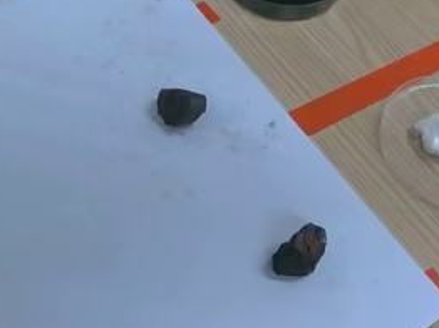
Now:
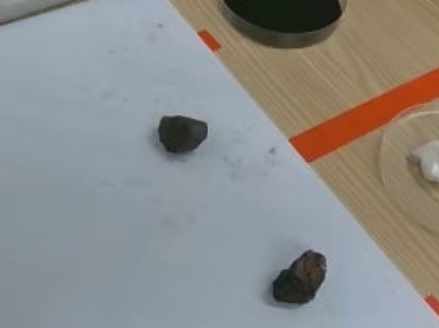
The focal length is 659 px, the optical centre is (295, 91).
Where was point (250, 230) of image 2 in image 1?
[250, 203]
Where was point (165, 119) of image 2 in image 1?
[163, 92]
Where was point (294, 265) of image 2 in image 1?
[293, 238]
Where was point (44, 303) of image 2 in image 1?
[43, 276]
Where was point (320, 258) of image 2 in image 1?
[320, 231]
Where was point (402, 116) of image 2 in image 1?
[403, 89]
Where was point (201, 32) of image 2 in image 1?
[200, 4]
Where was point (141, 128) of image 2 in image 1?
[139, 101]
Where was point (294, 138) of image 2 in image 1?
[293, 111]
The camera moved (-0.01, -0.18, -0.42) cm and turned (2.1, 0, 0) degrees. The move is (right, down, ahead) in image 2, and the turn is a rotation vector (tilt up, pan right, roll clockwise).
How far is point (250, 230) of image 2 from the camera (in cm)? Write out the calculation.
Match in image 1: (250, 203)
Lens distortion: small
With the camera's turn undone = (250, 203) rotated by (-2.1, 0, 0) degrees = (250, 228)
Shift in y = 228 - 230 = -2 px, too small to triangulate
Depth ≈ 33.6 cm
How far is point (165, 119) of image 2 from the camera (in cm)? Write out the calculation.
Match in image 1: (163, 92)
Lens distortion: small
With the camera's turn undone = (163, 92) rotated by (-2.1, 0, 0) degrees = (163, 116)
Shift in y = 116 - 119 = -3 px, too small to triangulate
Depth ≈ 35.9 cm
